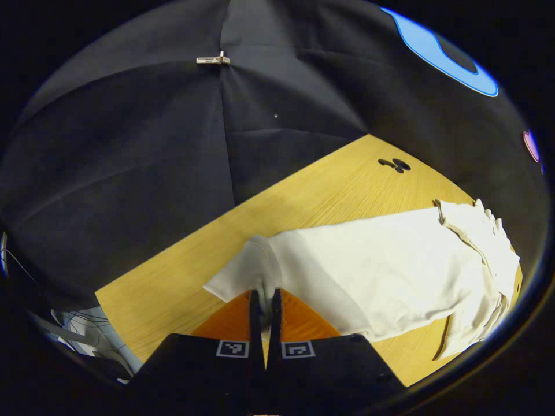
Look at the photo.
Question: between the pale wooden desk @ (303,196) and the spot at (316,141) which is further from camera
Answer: spot at (316,141)

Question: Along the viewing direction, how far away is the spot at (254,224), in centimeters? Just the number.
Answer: 23.0

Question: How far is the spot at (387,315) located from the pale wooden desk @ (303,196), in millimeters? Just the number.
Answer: 216

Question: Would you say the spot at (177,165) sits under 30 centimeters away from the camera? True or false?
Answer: False.

